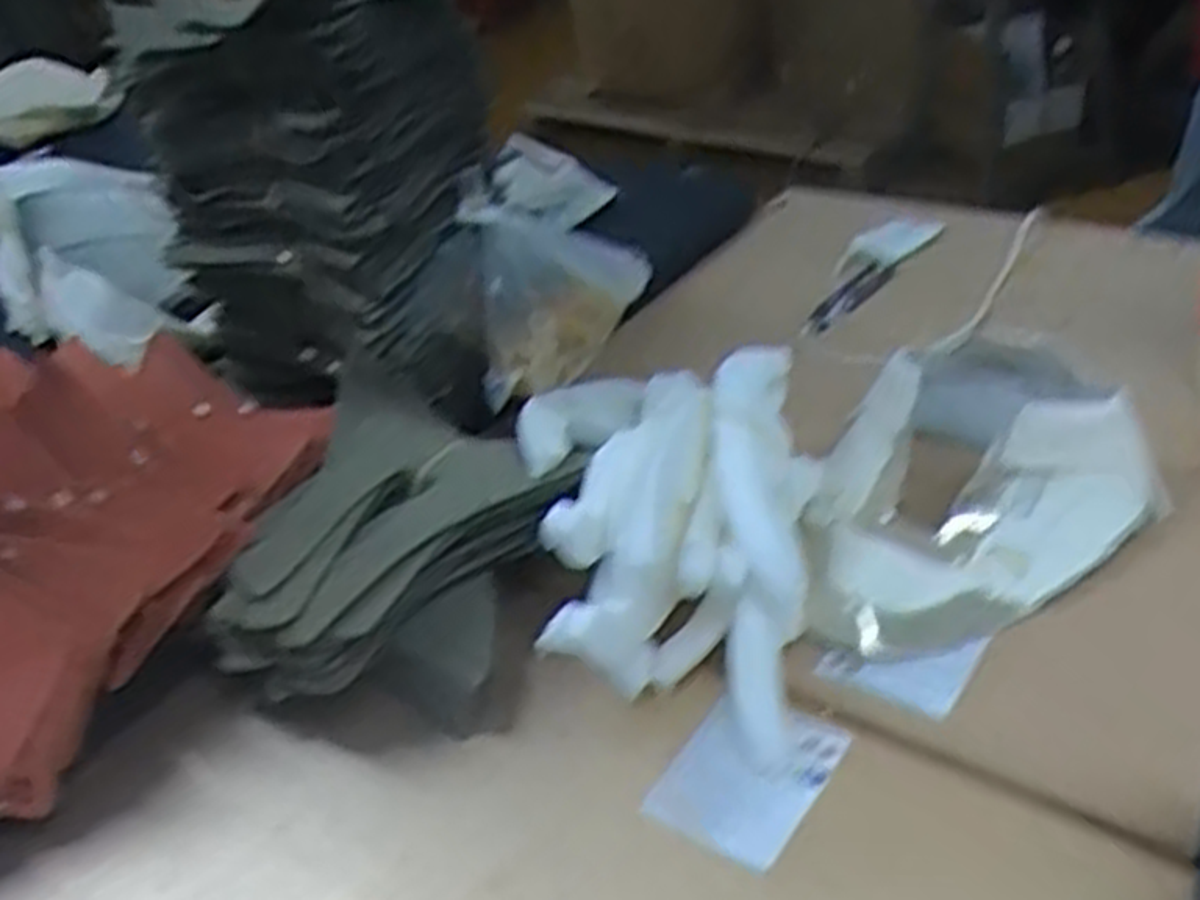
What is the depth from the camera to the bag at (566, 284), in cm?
71.5
